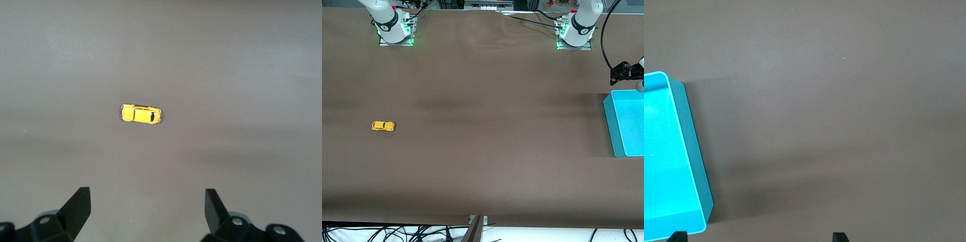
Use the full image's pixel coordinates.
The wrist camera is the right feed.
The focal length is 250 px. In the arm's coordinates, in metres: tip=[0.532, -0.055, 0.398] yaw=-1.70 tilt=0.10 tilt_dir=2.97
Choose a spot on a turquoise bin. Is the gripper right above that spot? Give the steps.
Turquoise bin: at (692, 147)
Spot straight below the gripper: (773, 138)
Offset right in the image ≈ -0.164 m
Offset up in the image ≈ -0.008 m
Image right, in the arm's axes = (cos(yaw), sin(yaw)) = (cos(-1.70), sin(-1.70)) = (-0.129, -0.992)
Image up, in the arm's axes = (-sin(yaw), cos(yaw)) = (0.992, -0.129)
Move = offset right × image right + offset up × image up = -0.164 × (-0.129, -0.992) + (-0.008) × (0.992, -0.129) = (0.013, 0.164) m
New position = tip + move = (0.532, -0.055) + (0.013, 0.164) = (0.545, 0.109) m
Length of the move = √(0.013² + 0.164²) = 0.165 m
Lined up (within 0.02 m)? 0.165 ≥ 0.02, so no
